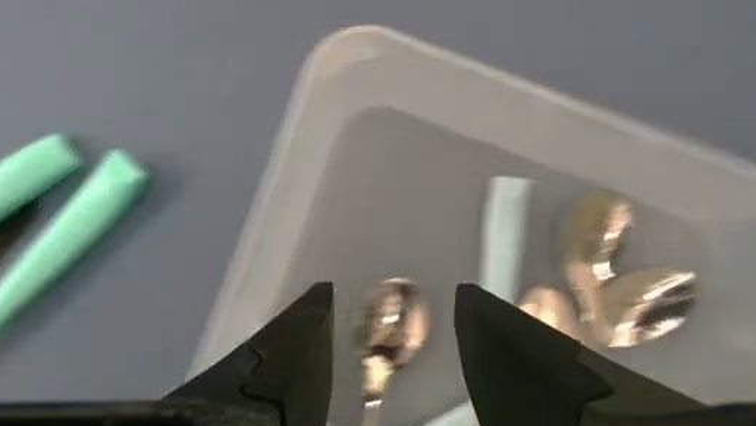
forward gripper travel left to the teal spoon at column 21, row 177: 4.2 inches
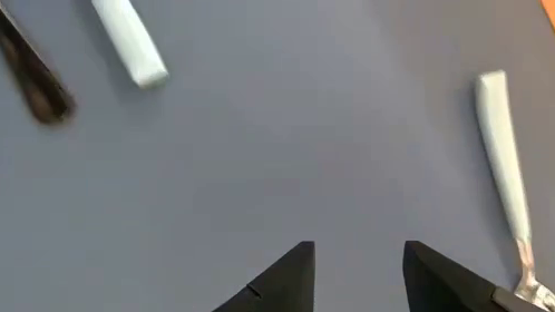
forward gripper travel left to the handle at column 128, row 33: 3.1 inches
